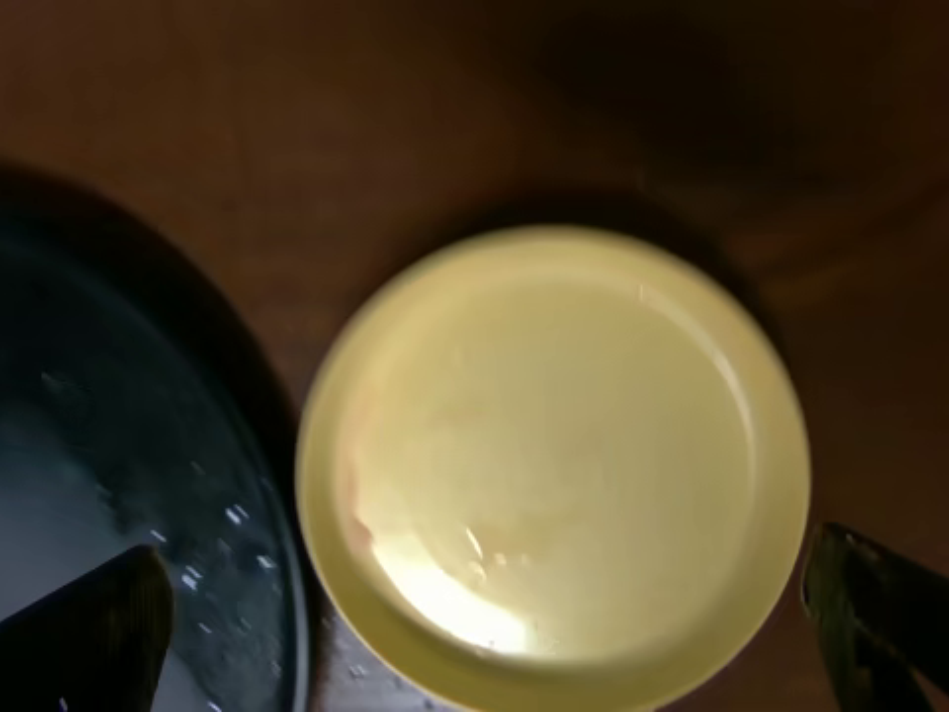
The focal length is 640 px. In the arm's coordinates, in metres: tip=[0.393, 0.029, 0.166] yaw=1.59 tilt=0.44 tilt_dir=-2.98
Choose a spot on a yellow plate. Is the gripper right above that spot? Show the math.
Yellow plate: at (556, 447)
Spot straight below the gripper: (497, 441)
Error right in the picture: about 0.024 m
Error up in the picture: about -0.001 m
Picture right, in the arm's axes = (cos(yaw), sin(yaw)) = (cos(1.59), sin(1.59)) = (-0.019, 1.000)
Picture up, in the arm's axes = (-sin(yaw), cos(yaw)) = (-1.000, -0.019)
Move = error right * picture right + error up * picture up = 0.024 * (-0.019, 1.000) + (-0.001) * (-1.000, -0.019) = (0.001, 0.024) m
Target = tip + move = (0.393, 0.029) + (0.001, 0.024) = (0.394, 0.053) m
Length of the move = sqrt(0.001^2 + 0.024^2) = 0.024 m
Lined up (within 0.02 m)? 0.024 >= 0.02, so no
